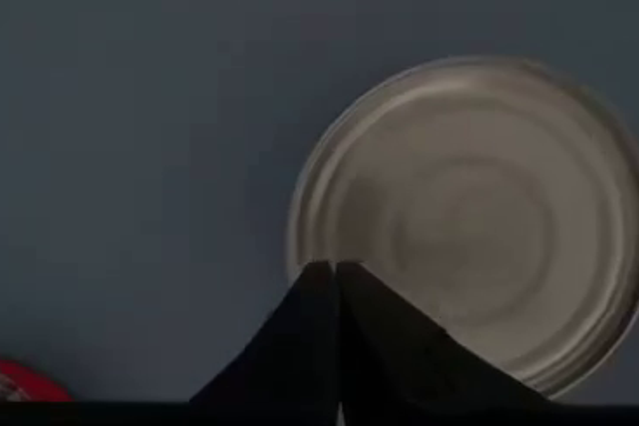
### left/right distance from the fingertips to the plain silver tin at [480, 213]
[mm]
right 38

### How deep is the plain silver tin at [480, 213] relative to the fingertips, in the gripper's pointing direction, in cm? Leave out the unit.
2.9

